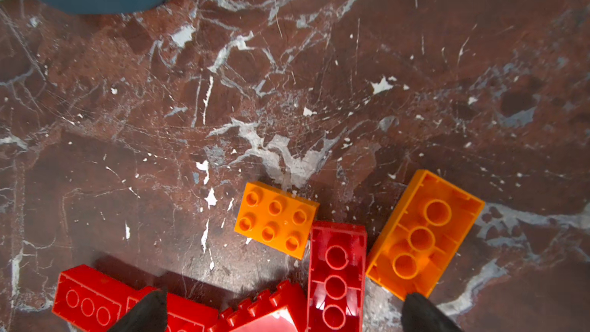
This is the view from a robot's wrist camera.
With respect to the red lego located at [337, 276], the orange brick located at [436, 212] is positioned to the right in the frame.
For the red lego located at [337, 276] versus the orange brick located at [436, 212] in the camera frame, the vertical direction is down.
